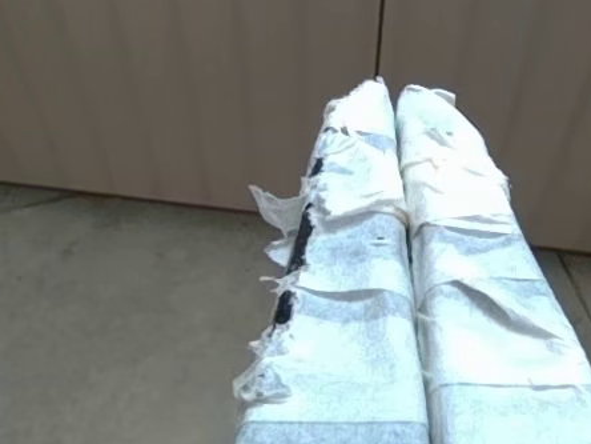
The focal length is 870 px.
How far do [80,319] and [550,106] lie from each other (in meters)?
0.468

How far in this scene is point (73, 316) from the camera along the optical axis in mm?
832

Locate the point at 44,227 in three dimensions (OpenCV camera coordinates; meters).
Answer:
(-0.253, 0.005, 0.888)

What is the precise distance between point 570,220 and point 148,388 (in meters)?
0.403

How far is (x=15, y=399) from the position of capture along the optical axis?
0.786 meters

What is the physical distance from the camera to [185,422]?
772 mm

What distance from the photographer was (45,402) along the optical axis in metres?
0.784

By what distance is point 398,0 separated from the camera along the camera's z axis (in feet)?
1.889

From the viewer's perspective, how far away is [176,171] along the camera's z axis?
80.3 centimetres

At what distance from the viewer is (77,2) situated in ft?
2.051

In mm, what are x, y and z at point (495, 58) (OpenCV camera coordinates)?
(141, -116, 607)

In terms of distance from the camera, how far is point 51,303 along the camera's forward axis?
84.0 centimetres

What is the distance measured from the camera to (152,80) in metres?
0.690

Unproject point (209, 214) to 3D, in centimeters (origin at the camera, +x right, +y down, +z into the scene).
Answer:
(-8.7, -0.9, 89.4)

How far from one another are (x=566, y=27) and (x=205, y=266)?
0.430 metres
